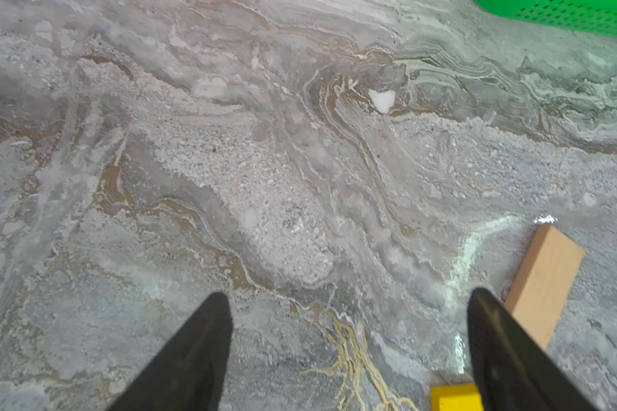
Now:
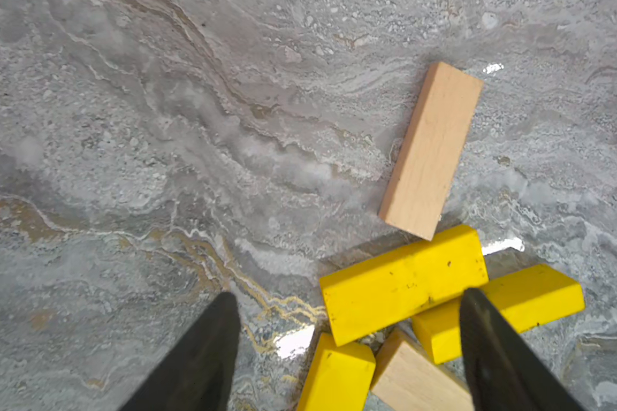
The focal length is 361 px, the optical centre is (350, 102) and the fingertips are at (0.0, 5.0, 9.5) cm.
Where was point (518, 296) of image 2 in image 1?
out of view
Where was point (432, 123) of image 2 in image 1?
[540, 276]
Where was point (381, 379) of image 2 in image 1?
out of view
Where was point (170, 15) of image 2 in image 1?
[358, 144]
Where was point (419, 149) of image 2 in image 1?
[527, 297]
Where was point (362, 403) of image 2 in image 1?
out of view
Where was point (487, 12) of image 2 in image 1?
[587, 192]
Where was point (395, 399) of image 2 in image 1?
out of view
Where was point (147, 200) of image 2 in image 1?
[315, 279]
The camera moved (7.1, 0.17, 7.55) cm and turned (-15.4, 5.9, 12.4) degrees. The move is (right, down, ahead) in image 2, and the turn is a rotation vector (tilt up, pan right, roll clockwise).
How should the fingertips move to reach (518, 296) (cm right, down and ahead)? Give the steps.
In image 1: out of view, so can't triangulate
Depth by eye ≈ 19.6 cm
Right of the camera ≈ 9.2 cm
Down from the camera ≈ 9.9 cm
From the fingertips = (right, down, depth) − fingertips = (9.2, 9.9, 19.6) − (0.0, 5.0, 9.5) = (9.2, 4.9, 10.1) cm
Between the fingers? no
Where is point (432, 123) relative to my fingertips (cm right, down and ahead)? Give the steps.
In image 1: (540, 276)
Lens distortion: small
With the camera's turn undone = (540, 276) rotated by (15.4, -5.9, -12.4) degrees = (503, 129)
Shift in x = 503 − 432 = 71 px
Pixels from centre = 503 − 350 = 153 px
Depth = (focal length × move right − pixels from centre × move ahead) / shift = (361 × 7.1 − 153 × 7.55) / 71 = (2563.1 − 1155.15) / 71 = 1407.95 / 71 = 19.8 cm
Right of the camera = (x − centre x) × depth / focal length = (432 − 350) × 19.8 / 361 = 4.5 cm
Down from the camera = (y − centre y) × depth / focal length = (123 − 102) × 19.8 / 361 = 1.2 cm
From the fingertips = (right, down, depth) − fingertips = (4.5, 1.2, 19.8) − (0.0, 5.0, 9.5) = (4.5, -3.8, 10.3) cm
Between the fingers? no
